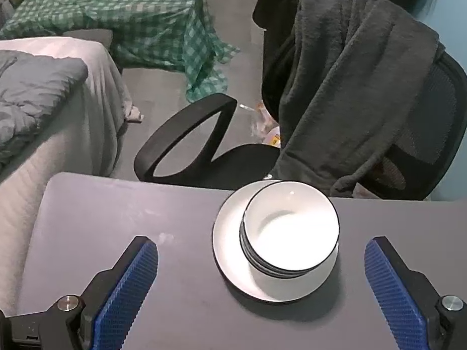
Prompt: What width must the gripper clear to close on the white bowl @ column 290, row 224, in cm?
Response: around 10.7 cm

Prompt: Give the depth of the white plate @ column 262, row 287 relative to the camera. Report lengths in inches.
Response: around 13.9 in

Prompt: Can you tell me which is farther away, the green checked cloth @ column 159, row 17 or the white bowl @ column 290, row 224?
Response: the green checked cloth

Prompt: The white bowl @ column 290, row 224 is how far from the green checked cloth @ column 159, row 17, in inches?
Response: around 50.6 in

